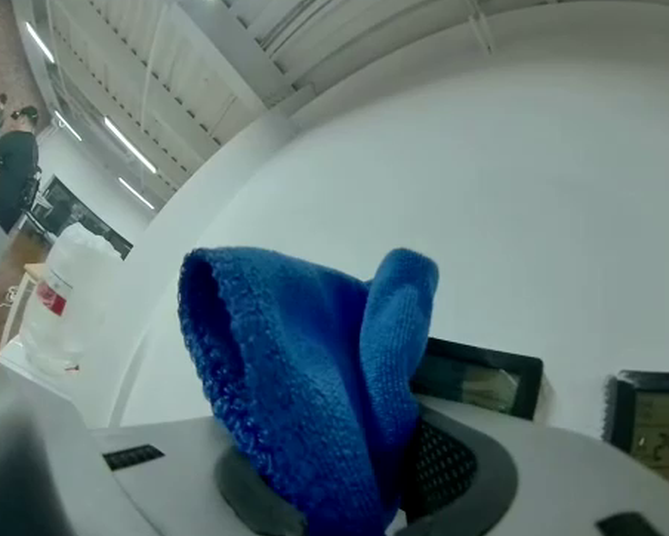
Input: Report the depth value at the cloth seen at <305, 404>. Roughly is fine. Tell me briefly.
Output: Depth: 5 centimetres.
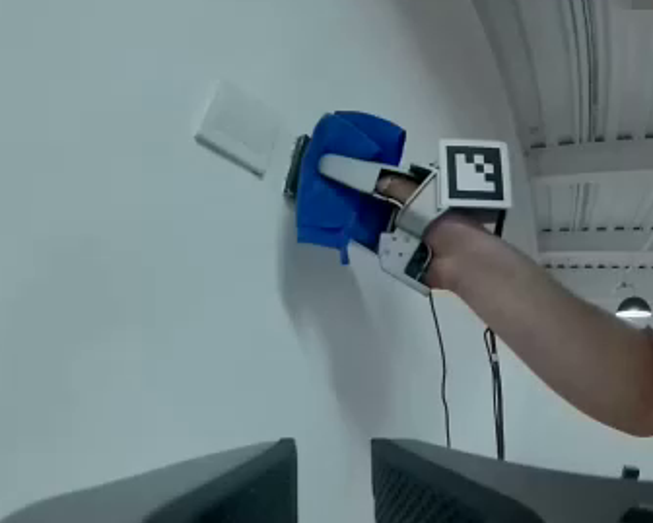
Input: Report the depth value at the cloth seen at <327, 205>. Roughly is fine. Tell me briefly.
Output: Depth: 30 centimetres.
